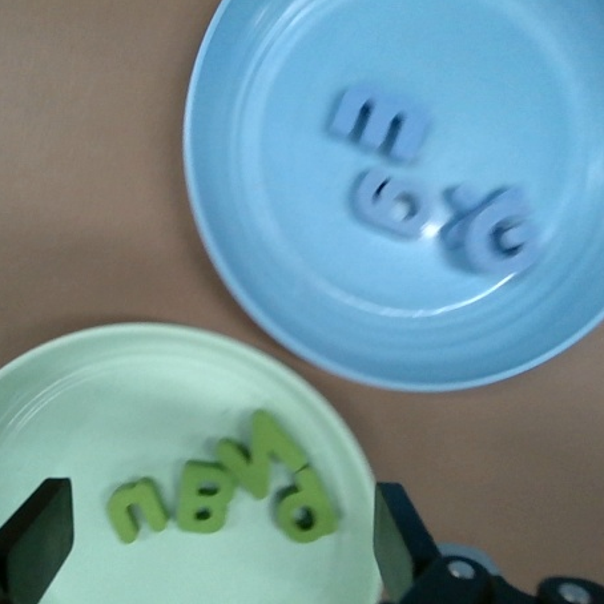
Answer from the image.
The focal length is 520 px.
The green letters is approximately 2.2 cm in width.
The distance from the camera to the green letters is 22.7 cm.
